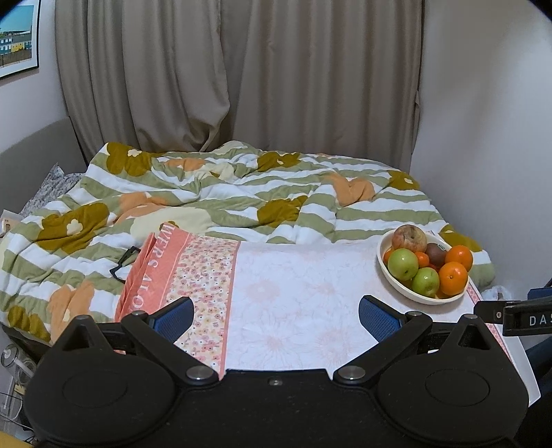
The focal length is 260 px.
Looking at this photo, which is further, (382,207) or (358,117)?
(358,117)

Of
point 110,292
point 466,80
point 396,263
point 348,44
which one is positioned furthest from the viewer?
point 348,44

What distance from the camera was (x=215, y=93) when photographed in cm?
116.7

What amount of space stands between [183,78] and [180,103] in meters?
0.161

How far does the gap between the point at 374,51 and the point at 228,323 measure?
5.076 ft

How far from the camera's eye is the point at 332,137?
1.470 m

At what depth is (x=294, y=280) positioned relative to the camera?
1.445 feet

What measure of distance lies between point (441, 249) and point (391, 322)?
0.435 metres

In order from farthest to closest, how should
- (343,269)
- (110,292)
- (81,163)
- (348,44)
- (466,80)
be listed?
(81,163) > (348,44) > (466,80) > (110,292) > (343,269)

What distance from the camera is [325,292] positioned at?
420 millimetres

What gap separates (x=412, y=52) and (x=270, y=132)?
3.358 feet

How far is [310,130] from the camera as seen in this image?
56.84 inches

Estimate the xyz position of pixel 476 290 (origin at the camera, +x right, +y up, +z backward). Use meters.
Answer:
(0.407, -0.101, -0.401)

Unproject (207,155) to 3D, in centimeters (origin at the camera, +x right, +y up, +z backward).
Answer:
(-36.0, 44.4, -126.8)

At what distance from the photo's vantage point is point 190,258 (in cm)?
47.2

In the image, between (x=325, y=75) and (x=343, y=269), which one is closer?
(x=343, y=269)

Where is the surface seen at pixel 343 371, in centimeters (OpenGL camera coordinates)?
(1.8, -3.6, -6.2)

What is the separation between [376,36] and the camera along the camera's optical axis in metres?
1.037

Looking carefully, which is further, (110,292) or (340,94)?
(340,94)

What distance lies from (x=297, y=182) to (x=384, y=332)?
1042 millimetres

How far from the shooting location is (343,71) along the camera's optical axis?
1.187 metres

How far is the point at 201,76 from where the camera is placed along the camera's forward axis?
109.8 centimetres

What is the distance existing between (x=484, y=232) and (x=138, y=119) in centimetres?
182.0
